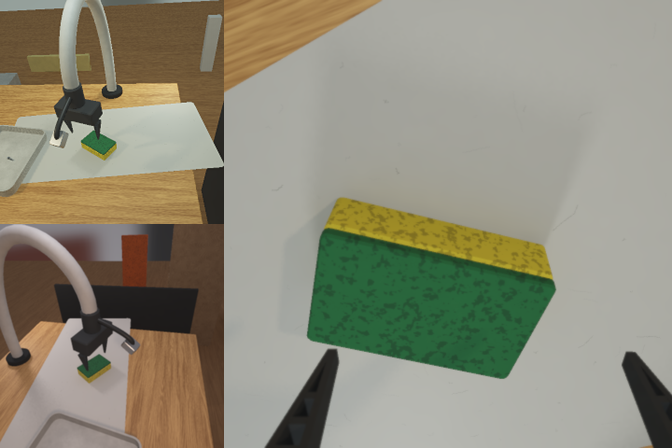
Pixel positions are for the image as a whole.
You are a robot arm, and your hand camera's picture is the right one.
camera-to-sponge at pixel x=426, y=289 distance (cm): 18.7
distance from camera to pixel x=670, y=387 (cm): 27.1
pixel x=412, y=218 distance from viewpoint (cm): 19.8
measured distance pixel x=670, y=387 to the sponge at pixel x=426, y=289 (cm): 18.3
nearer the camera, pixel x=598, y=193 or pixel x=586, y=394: pixel x=598, y=193
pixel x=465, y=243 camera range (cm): 19.3
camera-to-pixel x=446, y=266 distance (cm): 18.0
